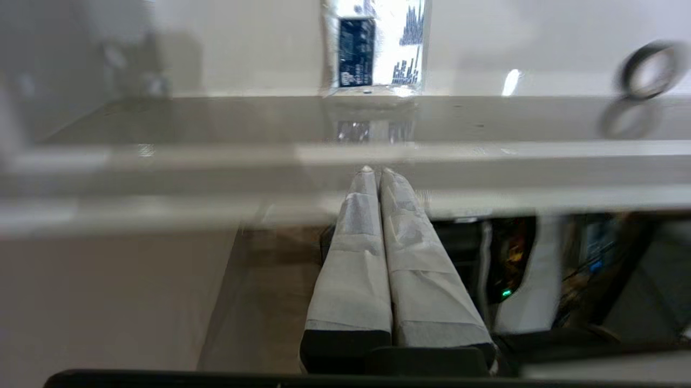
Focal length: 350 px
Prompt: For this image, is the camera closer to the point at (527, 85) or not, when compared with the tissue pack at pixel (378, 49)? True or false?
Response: false

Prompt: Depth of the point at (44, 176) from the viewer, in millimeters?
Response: 259

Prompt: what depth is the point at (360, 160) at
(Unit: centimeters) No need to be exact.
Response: 29

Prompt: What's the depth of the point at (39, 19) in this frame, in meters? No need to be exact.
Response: 0.29

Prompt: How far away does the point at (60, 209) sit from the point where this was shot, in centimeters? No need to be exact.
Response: 23

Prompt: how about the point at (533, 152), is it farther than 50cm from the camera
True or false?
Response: false

